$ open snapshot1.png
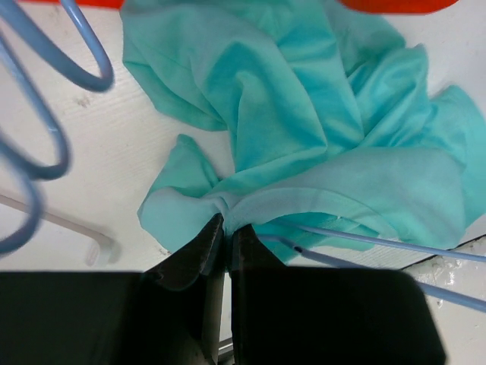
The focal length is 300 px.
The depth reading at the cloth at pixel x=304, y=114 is 26.8 centimeters.
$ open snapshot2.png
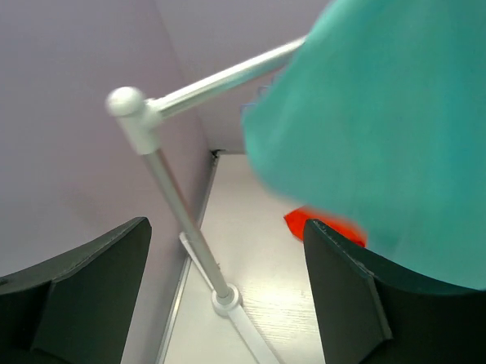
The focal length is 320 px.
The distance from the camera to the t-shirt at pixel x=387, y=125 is 18.6 centimeters.
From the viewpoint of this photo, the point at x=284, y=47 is 30.6 centimeters away.
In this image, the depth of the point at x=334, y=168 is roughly 20.3 centimeters.
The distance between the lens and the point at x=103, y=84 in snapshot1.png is 30.9 centimeters.
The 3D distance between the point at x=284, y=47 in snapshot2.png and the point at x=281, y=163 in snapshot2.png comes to 15.1 centimeters.
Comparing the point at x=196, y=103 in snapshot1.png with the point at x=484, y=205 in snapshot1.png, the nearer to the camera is the point at x=196, y=103 in snapshot1.png.
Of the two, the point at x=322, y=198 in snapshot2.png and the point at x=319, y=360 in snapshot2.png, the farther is the point at x=319, y=360 in snapshot2.png.
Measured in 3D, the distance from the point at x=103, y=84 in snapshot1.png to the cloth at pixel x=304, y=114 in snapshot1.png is 20.9 centimeters.
